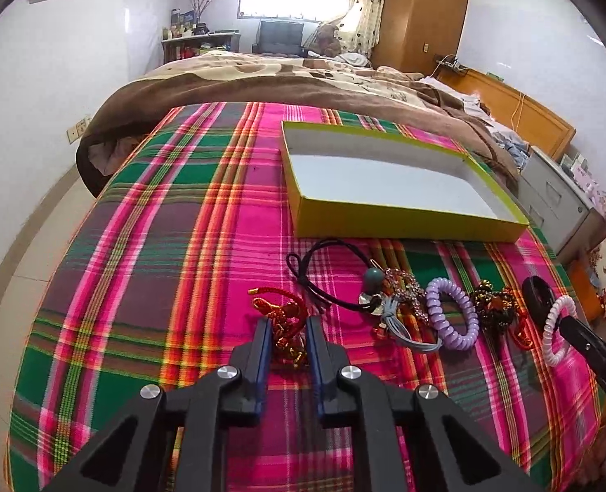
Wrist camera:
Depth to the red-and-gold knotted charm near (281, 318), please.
Roughly 12.2 centimetres from the viewpoint.
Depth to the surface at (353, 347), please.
Roughly 13.0 centimetres from the viewpoint.
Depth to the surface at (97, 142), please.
Roughly 54.4 centimetres from the viewpoint.
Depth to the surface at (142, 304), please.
Roughly 12.5 centimetres from the viewpoint.
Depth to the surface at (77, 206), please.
Roughly 90.5 centimetres from the viewpoint.
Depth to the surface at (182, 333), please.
Roughly 11.9 centimetres from the viewpoint.
